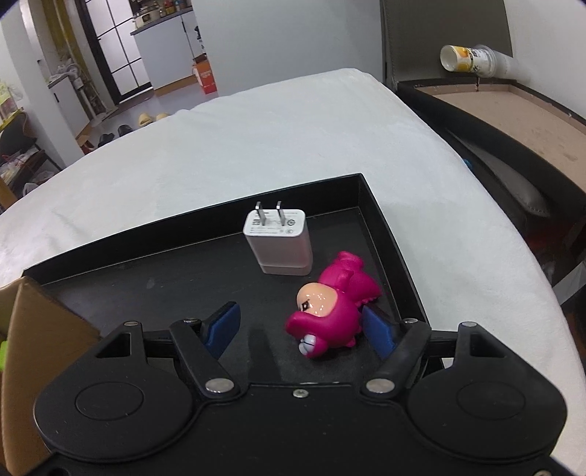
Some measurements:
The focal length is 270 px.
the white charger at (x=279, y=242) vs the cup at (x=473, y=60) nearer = white charger
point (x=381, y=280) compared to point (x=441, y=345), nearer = point (x=441, y=345)
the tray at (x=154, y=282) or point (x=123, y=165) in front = tray at (x=154, y=282)
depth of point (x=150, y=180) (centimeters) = 30.8
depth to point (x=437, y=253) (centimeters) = 17.6
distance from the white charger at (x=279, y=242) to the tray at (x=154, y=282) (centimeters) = 11.8
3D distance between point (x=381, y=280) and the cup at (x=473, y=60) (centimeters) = 54.2
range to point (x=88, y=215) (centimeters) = 29.4
